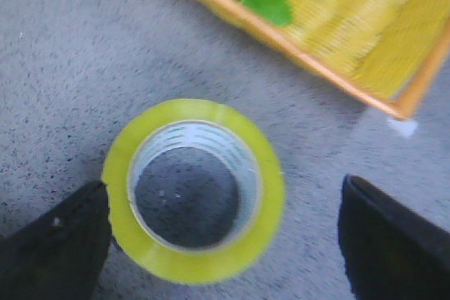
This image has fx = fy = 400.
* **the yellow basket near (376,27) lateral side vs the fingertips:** Right
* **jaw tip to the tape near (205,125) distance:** 15.6 cm
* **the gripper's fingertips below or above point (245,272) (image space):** Above
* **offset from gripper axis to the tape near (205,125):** Left 1.0 cm; down 3.2 cm
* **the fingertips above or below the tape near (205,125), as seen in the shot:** Below
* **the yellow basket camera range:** 37.8 cm
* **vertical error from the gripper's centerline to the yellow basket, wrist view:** Up 1.3 cm
